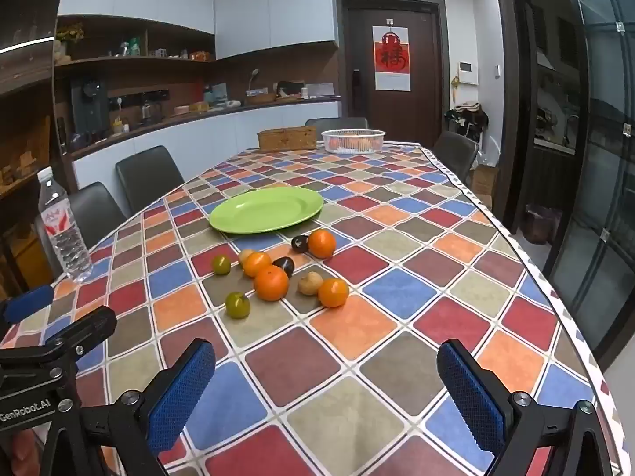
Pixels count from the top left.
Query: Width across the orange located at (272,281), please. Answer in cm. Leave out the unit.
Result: 3.9
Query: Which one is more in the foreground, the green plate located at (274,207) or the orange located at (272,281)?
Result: orange
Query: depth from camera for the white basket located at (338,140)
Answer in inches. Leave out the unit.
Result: 38.6
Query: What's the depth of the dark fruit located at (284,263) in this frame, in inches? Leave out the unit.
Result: 13.0
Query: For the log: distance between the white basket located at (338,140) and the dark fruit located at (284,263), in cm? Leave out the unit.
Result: 80.6
